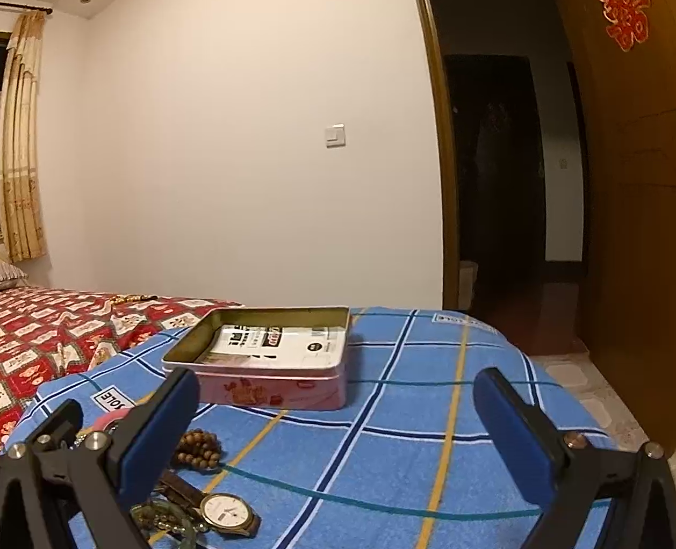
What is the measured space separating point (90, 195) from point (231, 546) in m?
2.477

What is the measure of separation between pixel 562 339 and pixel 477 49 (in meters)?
2.571

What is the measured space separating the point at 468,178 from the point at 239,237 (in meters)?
2.063

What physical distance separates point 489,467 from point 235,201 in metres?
1.562

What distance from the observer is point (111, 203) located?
1759 mm

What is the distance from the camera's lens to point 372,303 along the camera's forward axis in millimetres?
1502

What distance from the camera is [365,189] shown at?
1380mm

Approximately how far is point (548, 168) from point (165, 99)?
3057mm

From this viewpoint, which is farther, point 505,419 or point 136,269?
point 136,269

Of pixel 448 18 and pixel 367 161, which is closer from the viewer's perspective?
pixel 367 161

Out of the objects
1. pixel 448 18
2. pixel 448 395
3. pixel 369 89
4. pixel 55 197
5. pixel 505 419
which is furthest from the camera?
pixel 448 18

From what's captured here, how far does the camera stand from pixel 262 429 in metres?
0.270

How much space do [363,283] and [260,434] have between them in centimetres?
124.1

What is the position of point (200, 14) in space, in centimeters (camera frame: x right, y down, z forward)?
(-77.6, -148.7, 131.9)

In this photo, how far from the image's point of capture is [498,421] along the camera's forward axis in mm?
84

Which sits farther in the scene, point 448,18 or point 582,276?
point 582,276

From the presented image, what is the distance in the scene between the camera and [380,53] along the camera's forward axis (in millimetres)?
1201

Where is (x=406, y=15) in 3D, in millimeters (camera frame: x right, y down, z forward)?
(311, -1158, 1115)

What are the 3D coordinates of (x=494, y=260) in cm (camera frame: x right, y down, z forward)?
(142.9, -12.7, 277.8)

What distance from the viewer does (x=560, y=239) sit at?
258.7 centimetres

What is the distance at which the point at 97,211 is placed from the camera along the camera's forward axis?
1.812 m

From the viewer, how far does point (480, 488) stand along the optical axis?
0.176 m

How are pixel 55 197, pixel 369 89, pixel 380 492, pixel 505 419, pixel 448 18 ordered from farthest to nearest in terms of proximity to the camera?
pixel 448 18
pixel 55 197
pixel 369 89
pixel 380 492
pixel 505 419
